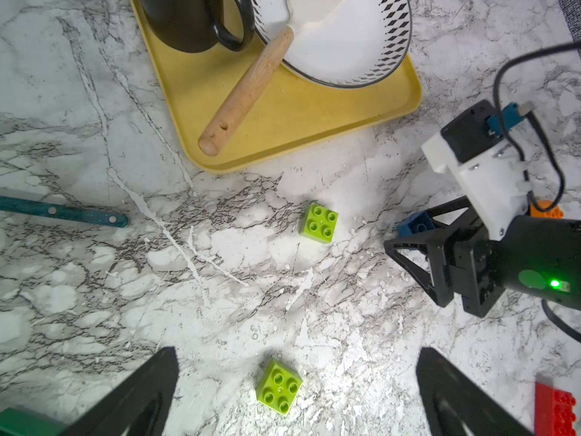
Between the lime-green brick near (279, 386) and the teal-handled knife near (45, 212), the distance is 9.6 in.
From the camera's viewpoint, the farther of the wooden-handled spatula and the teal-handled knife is the teal-handled knife.
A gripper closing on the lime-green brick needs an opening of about 1.3 in.
